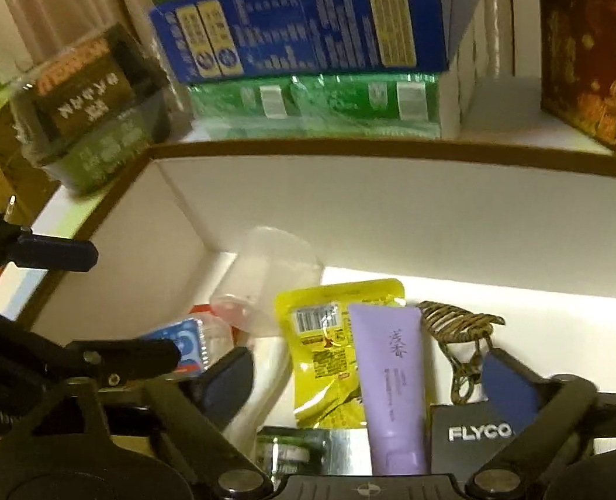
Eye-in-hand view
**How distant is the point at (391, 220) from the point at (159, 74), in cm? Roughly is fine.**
~39 cm.

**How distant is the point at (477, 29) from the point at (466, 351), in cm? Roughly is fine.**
~35 cm.

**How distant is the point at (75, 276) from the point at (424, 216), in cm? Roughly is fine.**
~22 cm.

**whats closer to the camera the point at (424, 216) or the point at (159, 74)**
The point at (424, 216).

